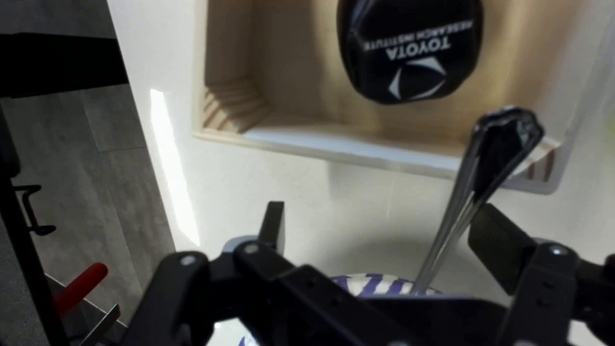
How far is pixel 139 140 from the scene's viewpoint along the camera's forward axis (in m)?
1.132

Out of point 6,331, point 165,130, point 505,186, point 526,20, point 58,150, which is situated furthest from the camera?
point 58,150

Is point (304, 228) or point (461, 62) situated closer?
point (461, 62)

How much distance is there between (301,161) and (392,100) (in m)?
0.068

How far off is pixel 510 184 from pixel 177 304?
11.4 cm

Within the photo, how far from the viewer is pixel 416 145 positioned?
0.504ft

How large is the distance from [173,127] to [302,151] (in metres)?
0.100

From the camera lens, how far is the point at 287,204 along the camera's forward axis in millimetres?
204

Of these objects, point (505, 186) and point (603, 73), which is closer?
point (505, 186)

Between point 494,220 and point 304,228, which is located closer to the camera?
point 494,220

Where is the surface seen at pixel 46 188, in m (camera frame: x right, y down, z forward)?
(-0.889, 0.053, 1.223)

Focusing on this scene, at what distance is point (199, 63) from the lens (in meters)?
0.122

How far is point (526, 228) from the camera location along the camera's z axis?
0.640ft

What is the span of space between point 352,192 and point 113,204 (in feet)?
4.040

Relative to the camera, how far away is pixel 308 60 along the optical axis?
17.6cm

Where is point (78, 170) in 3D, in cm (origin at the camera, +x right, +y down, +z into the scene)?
(-76.0, -1.0, 118.7)

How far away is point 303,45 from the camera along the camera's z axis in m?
0.173

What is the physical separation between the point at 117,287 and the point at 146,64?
4.589 ft

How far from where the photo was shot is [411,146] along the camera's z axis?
0.150m

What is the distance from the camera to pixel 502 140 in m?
0.108

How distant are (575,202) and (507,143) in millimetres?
117

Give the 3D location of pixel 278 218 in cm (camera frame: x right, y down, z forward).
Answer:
(-1.1, 1.8, 13.9)

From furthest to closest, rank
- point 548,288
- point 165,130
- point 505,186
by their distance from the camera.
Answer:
point 165,130 → point 505,186 → point 548,288
